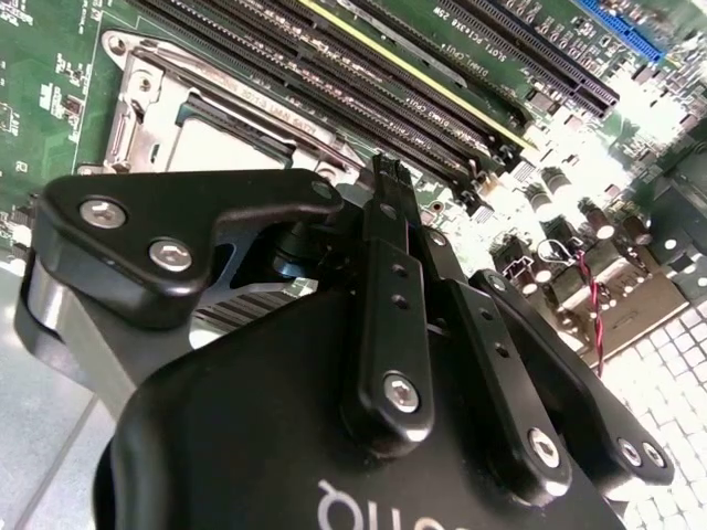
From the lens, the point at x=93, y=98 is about 16 cm away.
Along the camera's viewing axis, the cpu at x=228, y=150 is 16 cm out.
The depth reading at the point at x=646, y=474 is 8 cm.
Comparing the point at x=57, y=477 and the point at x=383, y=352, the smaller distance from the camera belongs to the point at x=383, y=352.
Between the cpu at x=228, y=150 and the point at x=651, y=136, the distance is 15 cm.
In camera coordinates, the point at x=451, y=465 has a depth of 7 cm.
